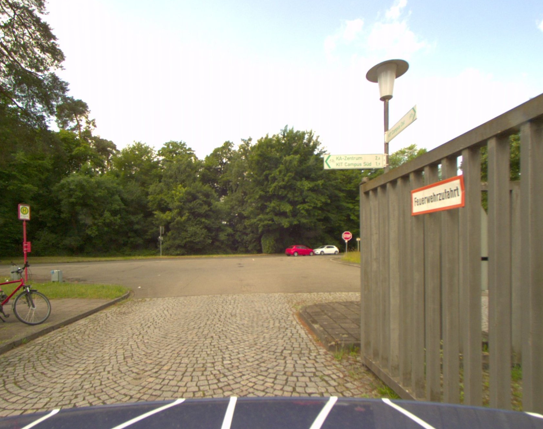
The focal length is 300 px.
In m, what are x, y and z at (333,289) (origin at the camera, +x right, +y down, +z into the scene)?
(2.20, 2.75, 10.90)

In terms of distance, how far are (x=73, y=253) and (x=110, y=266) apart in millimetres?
19843

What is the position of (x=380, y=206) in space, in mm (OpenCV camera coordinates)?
(1065, -69, 3172)

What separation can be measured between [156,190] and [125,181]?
732 cm

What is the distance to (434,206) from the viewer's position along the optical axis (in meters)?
2.37

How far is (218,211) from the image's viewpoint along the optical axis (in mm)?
49008

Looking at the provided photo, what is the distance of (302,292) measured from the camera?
33.8 ft

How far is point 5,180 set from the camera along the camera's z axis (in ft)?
97.1

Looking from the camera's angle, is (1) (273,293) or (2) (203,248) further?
(2) (203,248)

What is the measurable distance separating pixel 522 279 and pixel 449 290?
1.70 feet

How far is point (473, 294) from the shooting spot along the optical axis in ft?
6.39

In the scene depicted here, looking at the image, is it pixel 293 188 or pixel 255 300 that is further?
pixel 293 188

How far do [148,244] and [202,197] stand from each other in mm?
12223

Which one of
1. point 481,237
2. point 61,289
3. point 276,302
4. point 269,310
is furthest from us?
point 61,289

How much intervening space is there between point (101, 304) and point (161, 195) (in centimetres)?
3600

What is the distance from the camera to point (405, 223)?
2748 millimetres

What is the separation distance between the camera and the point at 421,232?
8.13 feet

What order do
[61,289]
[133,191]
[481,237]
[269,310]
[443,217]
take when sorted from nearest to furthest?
[481,237]
[443,217]
[269,310]
[61,289]
[133,191]

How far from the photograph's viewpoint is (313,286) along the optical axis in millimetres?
11763

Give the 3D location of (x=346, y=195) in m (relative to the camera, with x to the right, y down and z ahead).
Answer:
(12.30, -2.95, 53.21)

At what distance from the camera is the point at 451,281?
2.14 meters

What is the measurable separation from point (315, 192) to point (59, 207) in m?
34.5
